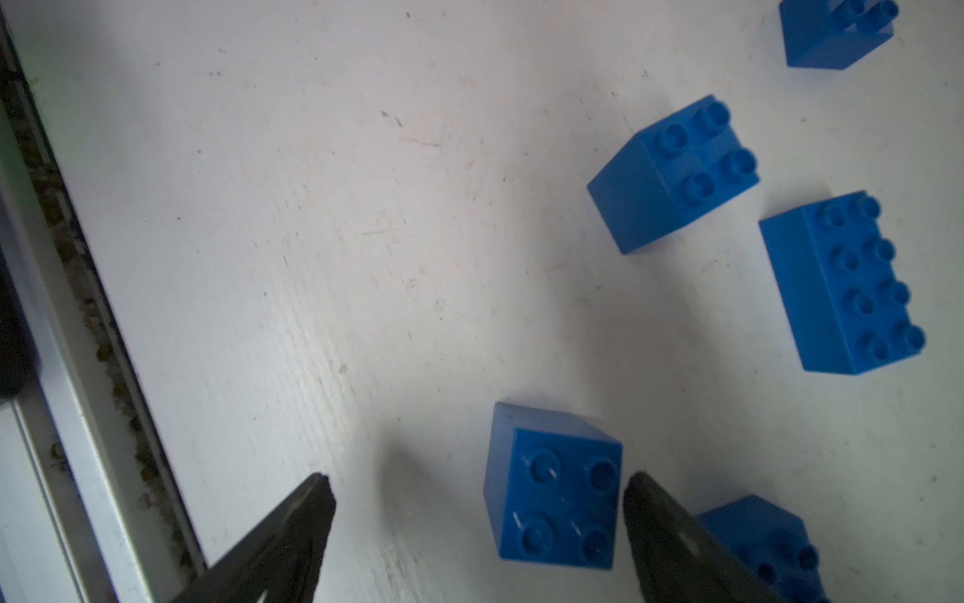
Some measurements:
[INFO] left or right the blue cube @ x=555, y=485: right
